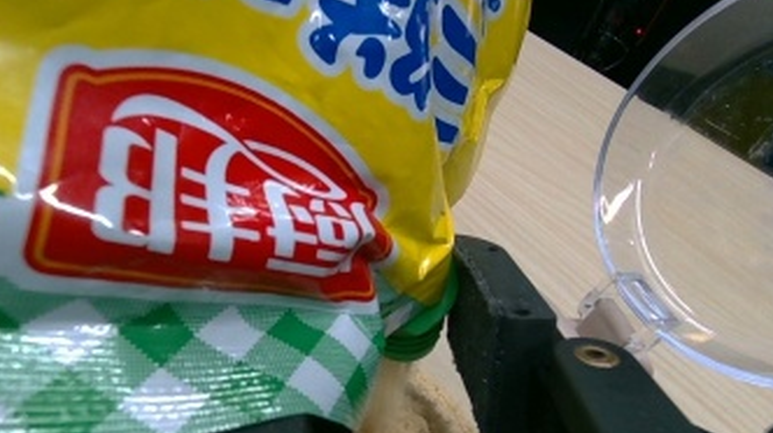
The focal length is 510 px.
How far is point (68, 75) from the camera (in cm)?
5.3
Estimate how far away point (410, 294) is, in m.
0.086
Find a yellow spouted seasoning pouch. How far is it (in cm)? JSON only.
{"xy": [173, 140], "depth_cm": 5.8}
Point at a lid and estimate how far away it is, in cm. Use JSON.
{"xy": [725, 180], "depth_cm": 11.7}
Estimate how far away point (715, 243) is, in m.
0.117
